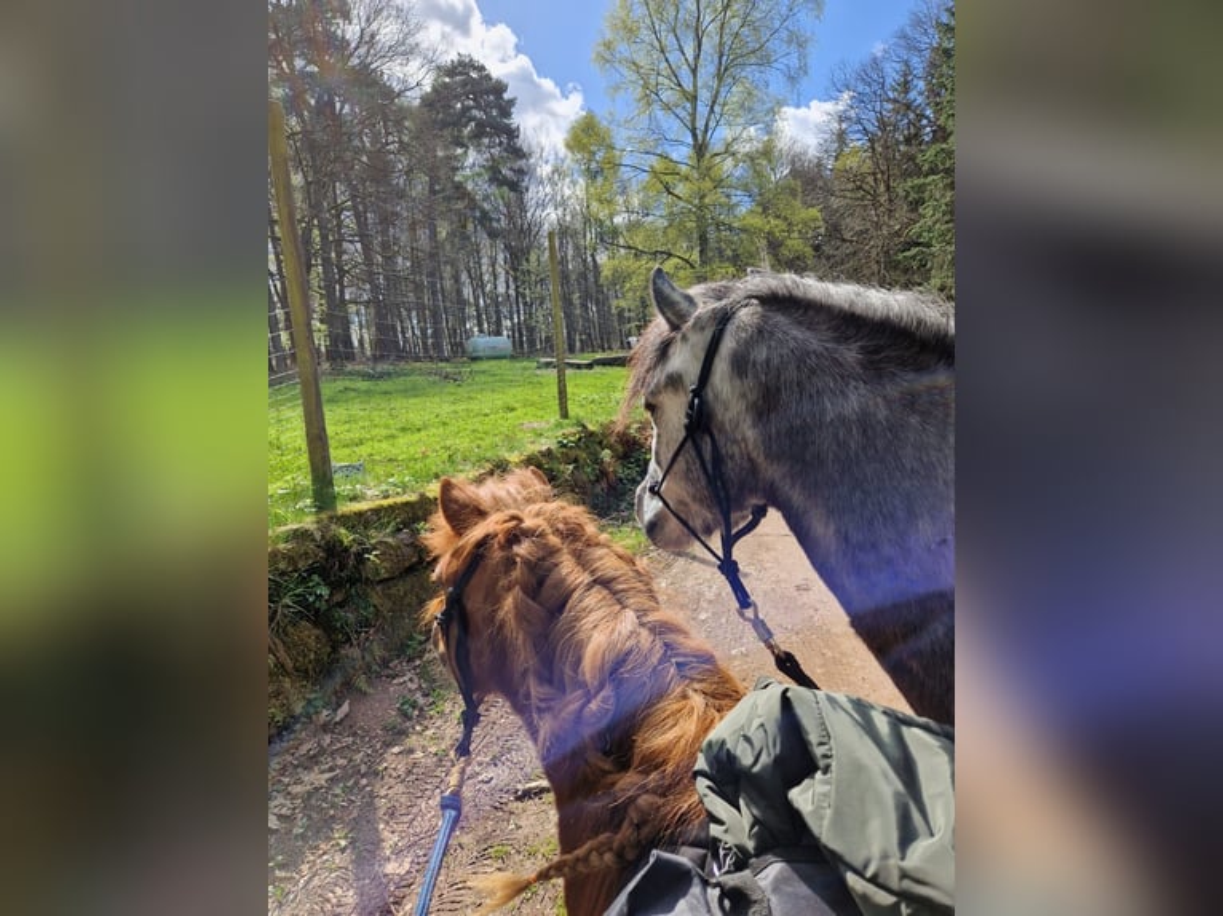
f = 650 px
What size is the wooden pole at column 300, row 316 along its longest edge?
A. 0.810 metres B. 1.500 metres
B

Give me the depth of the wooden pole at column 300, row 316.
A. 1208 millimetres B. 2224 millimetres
B

